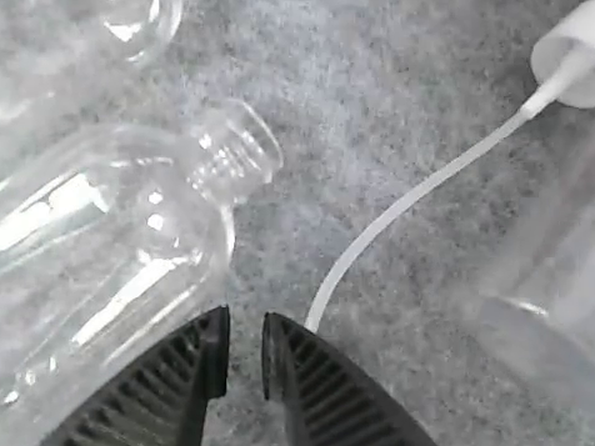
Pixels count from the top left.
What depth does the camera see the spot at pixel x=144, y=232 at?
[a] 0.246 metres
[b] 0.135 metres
b
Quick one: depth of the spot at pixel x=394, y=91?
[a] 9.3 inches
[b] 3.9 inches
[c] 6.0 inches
c
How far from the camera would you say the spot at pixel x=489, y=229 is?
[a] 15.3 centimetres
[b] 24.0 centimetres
a
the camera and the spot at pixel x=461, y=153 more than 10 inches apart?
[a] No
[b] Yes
a
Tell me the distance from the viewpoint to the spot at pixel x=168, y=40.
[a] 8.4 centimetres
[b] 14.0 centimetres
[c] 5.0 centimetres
b
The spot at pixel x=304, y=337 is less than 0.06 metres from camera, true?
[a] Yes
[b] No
b
